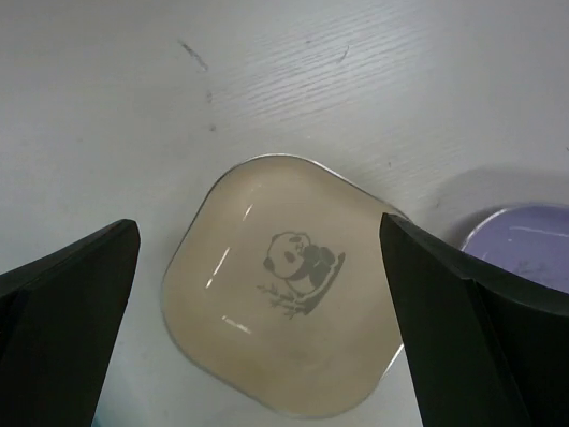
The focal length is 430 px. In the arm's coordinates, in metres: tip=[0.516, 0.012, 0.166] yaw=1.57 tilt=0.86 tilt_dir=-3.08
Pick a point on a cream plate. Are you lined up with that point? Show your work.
Cream plate: at (277, 304)
Where the gripper would land, going straight down: (282, 198)
Gap right in the picture ≈ -0.004 m
Gap up in the picture ≈ -0.072 m
Picture right, in the arm's axes = (cos(yaw), sin(yaw)) = (cos(1.57), sin(1.57)) = (0.001, 1.000)
Picture up, in the arm's axes = (-sin(yaw), cos(yaw)) = (-1.000, 0.001)
Move = gap right × picture right + gap up × picture up = -0.004 × (0.001, 1.000) + (-0.072) × (-1.000, 0.001) = (0.072, -0.004) m
Target = tip + move = (0.516, 0.012) + (0.072, -0.004) = (0.588, 0.008) m
Length of the move = √(0.072² + (-0.004)²) = 0.072 m
Lined up (within 0.02 m)? 0.072 ≥ 0.02, so no
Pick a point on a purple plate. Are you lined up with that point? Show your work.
Purple plate: at (558, 247)
Where the gripper would land, going straight down: (282, 198)
Gap right in the picture ≈ 0.178 m
Gap up in the picture ≈ -0.033 m
Picture right, in the arm's axes = (cos(yaw), sin(yaw)) = (cos(1.57), sin(1.57)) = (0.001, 1.000)
Picture up, in the arm's axes = (-sin(yaw), cos(yaw)) = (-1.000, 0.001)
Move = gap right × picture right + gap up × picture up = 0.178 × (0.001, 1.000) + (-0.033) × (-1.000, 0.001) = (0.033, 0.178) m
Target = tip + move = (0.516, 0.012) + (0.033, 0.178) = (0.549, 0.190) m
Length of the move = √(0.033² + 0.178²) = 0.181 m
Lined up (within 0.02 m)? 0.181 ≥ 0.02, so no
